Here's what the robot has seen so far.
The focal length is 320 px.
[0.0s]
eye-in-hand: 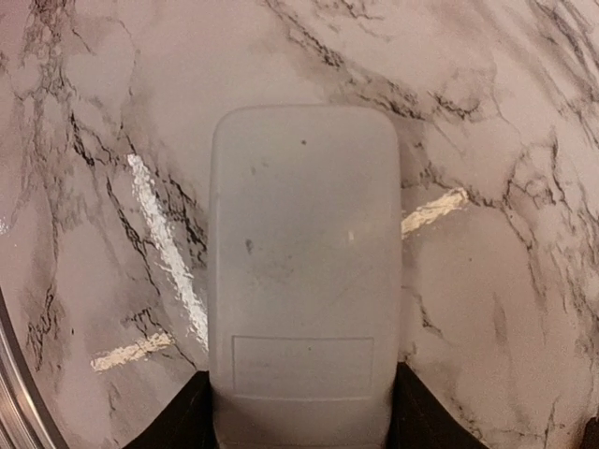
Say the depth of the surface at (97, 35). The estimated depth of the surface at (97, 35) from the camera is 11.7 centimeters.
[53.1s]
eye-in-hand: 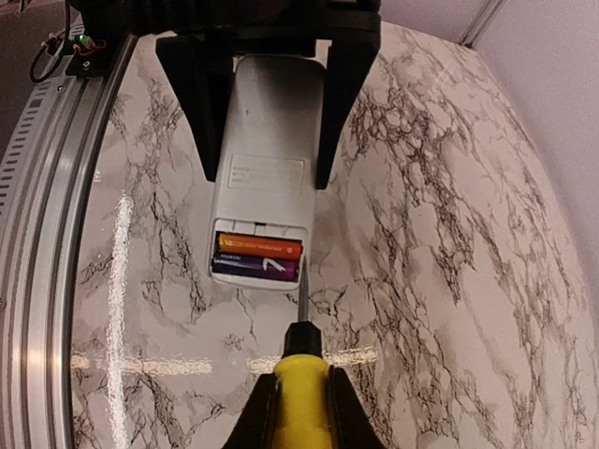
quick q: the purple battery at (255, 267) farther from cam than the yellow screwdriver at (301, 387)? yes
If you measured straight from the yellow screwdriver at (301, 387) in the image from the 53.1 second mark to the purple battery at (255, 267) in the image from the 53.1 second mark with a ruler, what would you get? A string stretched from the yellow screwdriver at (301, 387) in the image from the 53.1 second mark to the purple battery at (255, 267) in the image from the 53.1 second mark would measure 8.8 centimeters.
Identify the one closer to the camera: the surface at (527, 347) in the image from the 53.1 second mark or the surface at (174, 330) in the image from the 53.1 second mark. Measured from the camera, the closer of the surface at (527, 347) in the image from the 53.1 second mark and the surface at (174, 330) in the image from the 53.1 second mark is the surface at (174, 330) in the image from the 53.1 second mark.
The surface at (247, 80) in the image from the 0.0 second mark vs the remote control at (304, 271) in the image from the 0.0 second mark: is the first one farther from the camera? yes
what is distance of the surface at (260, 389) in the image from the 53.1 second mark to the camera The surface at (260, 389) in the image from the 53.1 second mark lies at roughly 8.0 centimeters from the camera.
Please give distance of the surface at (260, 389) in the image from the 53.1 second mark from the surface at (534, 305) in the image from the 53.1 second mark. distance from the surface at (260, 389) in the image from the 53.1 second mark to the surface at (534, 305) in the image from the 53.1 second mark is roughly 42.9 centimeters
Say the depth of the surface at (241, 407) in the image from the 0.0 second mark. The surface at (241, 407) in the image from the 0.0 second mark sits 7.8 centimeters from the camera.
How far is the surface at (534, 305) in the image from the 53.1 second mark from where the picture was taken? The surface at (534, 305) in the image from the 53.1 second mark sits 34.0 centimeters from the camera.
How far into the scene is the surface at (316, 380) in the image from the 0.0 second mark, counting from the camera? From the lens, the surface at (316, 380) in the image from the 0.0 second mark is about 7.8 centimeters away.
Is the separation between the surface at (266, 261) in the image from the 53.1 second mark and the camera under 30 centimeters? yes
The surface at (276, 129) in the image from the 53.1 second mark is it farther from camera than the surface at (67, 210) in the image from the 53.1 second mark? no
